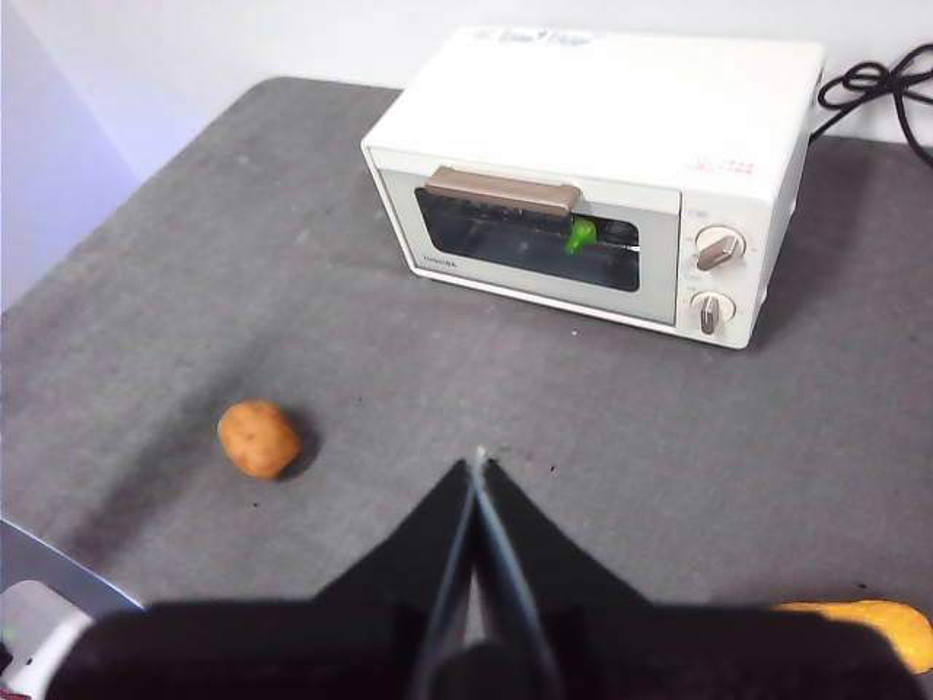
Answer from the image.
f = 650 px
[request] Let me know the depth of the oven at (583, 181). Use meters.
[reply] 0.523 m
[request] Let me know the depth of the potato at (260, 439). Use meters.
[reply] 0.601 m
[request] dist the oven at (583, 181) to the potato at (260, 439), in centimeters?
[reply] 36.5 cm
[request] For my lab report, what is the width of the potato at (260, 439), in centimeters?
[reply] 8.2 cm
